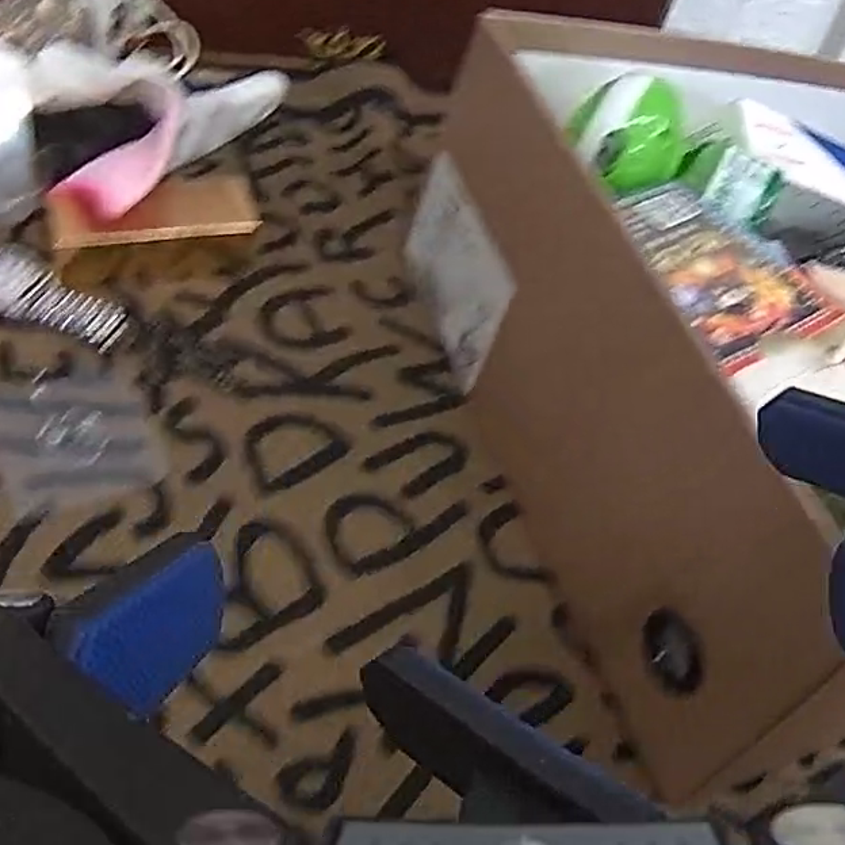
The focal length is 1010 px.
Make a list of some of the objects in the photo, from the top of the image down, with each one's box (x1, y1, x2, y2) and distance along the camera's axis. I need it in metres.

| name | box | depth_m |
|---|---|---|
| green ball | [567, 72, 688, 195] | 0.352 |
| small wooden box | [45, 173, 261, 287] | 0.365 |

